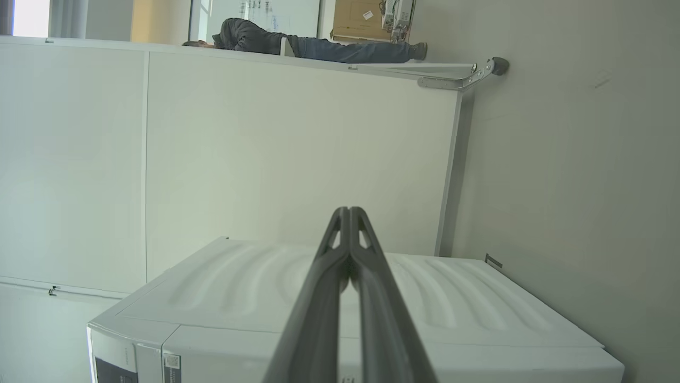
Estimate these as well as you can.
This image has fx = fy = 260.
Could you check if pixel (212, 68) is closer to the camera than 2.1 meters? yes
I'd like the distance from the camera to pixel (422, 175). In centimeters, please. Roughly 97.1 centimeters.
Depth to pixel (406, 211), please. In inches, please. About 39.1 inches from the camera.
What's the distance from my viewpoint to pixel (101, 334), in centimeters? About 33.5 centimeters.
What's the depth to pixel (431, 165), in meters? It's about 0.965 meters away.
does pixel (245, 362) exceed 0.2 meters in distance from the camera yes
